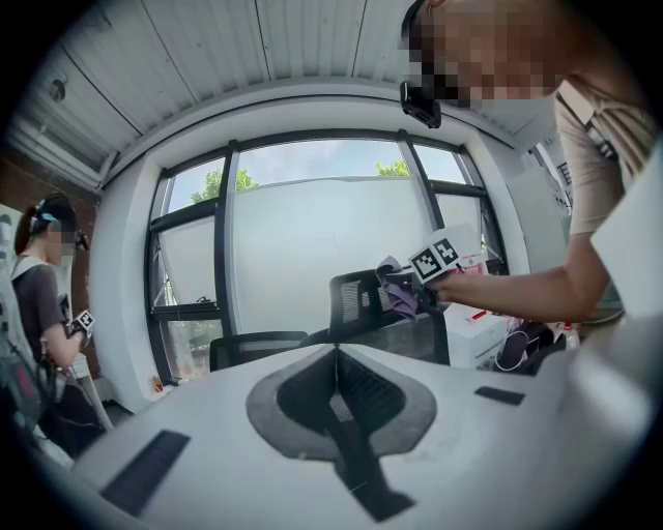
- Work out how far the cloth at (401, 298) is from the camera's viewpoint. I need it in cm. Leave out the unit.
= 42.1
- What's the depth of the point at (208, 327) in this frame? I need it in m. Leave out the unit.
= 1.005
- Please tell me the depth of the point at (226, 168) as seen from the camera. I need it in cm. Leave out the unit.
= 105.9
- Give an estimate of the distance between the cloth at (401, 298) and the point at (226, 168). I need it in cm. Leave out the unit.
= 158.5
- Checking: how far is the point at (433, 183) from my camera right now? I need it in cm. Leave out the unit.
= 118.9
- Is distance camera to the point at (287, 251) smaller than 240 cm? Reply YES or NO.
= YES
